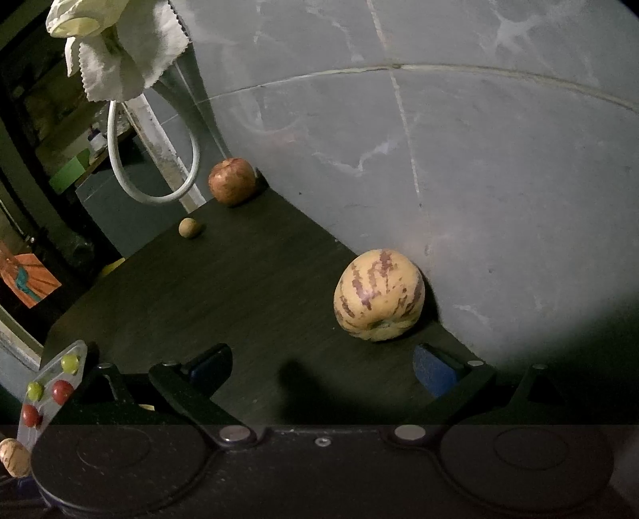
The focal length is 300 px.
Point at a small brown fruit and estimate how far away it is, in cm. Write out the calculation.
Pixel: (231, 179)
Edges: (211, 193), (253, 169)
Span in the image = sqrt((253 - 211)^2 + (193 - 169)^2) = 48 px
Physical span: about 6.2 cm
Distance from the camera = focal length * physical span / span in the image = 300 * 6.2 / 48 = 38.8 cm
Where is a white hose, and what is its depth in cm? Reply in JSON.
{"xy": [112, 139], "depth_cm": 40.2}
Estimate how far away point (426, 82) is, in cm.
8.1
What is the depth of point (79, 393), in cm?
6.5
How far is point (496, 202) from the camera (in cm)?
8.9
